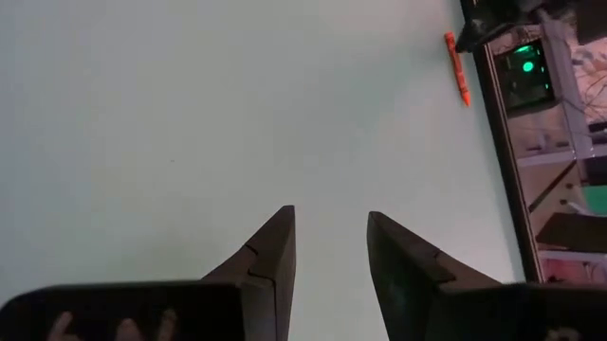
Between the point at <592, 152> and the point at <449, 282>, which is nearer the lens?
point at <449, 282>
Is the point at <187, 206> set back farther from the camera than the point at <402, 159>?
No.
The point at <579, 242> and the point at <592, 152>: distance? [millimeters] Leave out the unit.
780
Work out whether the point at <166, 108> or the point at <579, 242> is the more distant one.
point at <579, 242>
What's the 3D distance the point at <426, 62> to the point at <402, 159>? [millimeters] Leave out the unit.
128
